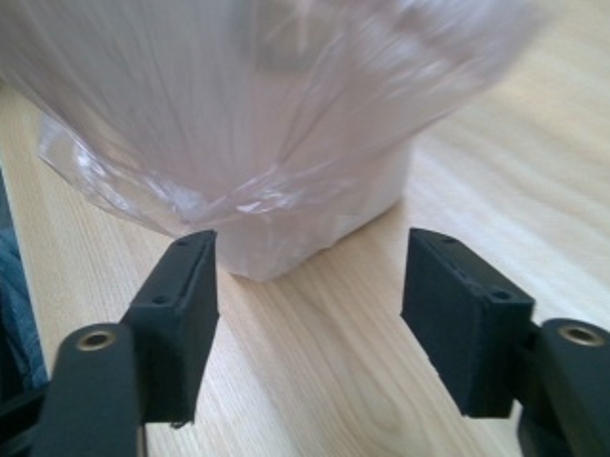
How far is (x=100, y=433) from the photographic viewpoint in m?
0.05

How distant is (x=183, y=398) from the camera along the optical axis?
0.07 metres

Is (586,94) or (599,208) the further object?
(586,94)

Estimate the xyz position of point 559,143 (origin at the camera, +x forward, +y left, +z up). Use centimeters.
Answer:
(20.7, -12.2, 4.1)

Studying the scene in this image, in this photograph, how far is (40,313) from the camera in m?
0.20

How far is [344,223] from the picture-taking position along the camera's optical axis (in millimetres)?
189

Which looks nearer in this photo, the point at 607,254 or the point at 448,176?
the point at 607,254

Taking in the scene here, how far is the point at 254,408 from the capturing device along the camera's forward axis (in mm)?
160

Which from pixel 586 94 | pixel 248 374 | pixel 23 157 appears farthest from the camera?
pixel 23 157

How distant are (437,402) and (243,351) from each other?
7.7 cm

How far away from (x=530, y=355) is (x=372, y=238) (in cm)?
12.4

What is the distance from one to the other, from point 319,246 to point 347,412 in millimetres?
70

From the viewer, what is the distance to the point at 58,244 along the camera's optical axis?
8.58 inches

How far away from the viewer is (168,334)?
2.73 inches

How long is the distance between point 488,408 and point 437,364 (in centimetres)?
1.4

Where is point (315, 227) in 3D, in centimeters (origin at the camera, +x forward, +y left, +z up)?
(18.1, -0.4, 0.0)

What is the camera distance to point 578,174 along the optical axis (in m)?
0.20

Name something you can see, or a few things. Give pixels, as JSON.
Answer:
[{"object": "bag", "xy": [254, 115]}]
